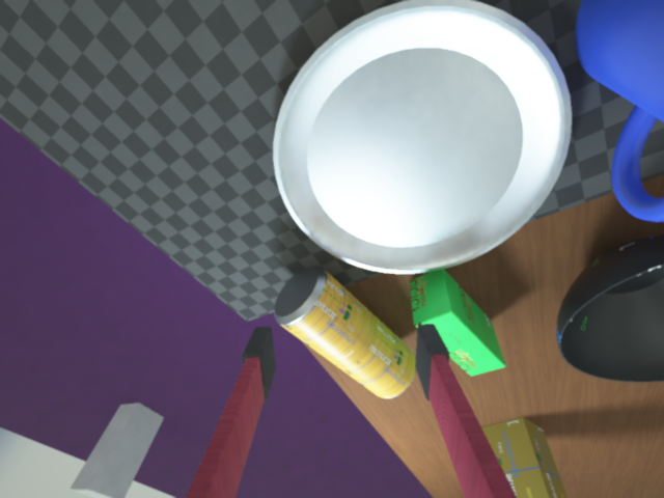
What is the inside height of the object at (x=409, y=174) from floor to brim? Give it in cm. 1
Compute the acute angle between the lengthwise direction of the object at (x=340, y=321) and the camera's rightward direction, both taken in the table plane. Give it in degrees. 50
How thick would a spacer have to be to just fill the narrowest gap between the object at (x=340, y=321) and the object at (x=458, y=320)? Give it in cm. 4
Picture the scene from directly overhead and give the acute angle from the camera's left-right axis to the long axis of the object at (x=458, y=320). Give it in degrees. 47
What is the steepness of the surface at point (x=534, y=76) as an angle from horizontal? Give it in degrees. 27
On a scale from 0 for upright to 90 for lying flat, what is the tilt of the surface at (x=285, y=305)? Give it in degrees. 0
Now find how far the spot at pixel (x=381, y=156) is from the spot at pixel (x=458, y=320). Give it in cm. 12
